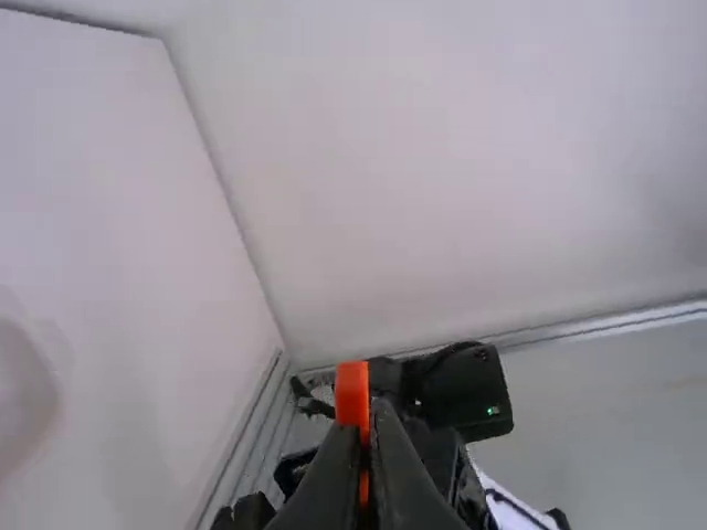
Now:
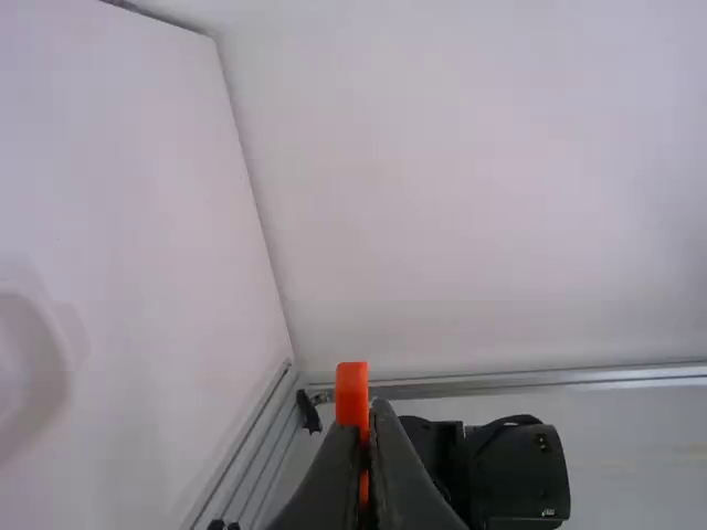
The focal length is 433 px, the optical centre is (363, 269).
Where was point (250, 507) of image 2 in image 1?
[257, 491]
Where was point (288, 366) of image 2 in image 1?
[279, 355]
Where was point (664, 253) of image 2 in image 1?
[626, 201]
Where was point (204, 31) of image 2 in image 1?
[150, 32]
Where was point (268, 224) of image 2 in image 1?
[242, 219]
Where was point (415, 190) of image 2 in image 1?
[381, 168]
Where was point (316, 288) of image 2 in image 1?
[297, 276]
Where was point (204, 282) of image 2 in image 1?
[184, 282]
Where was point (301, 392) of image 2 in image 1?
[294, 379]
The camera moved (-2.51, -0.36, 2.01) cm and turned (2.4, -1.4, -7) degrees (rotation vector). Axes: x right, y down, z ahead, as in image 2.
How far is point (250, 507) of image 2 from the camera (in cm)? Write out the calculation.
In image 1: (257, 491)
Lens distortion: small
With the camera's turn undone = (257, 491) rotated by (-2.4, 1.4, 7) degrees = (238, 499)
Parallax in x = 238 - 250 = -12 px
Pixels from centre = 238 - 363 = -125 px
Depth = (focal length * move right - pixels from centre * move ahead) / parallax = (433 * (-2.51) - (-125) * 2.01) / (-12) = (-1086.83 - (-251.25)) / (-12) = -835.58 / (-12) = 69.6 cm
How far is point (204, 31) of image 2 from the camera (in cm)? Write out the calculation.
In image 1: (150, 32)
Lens distortion: small
With the camera's turn undone = (150, 32) rotated by (-2.4, 1.4, 7) degrees = (196, 35)
Parallax in x = 196 - 204 = -8 px, too small to triangulate
Depth ≈ 79.7 cm
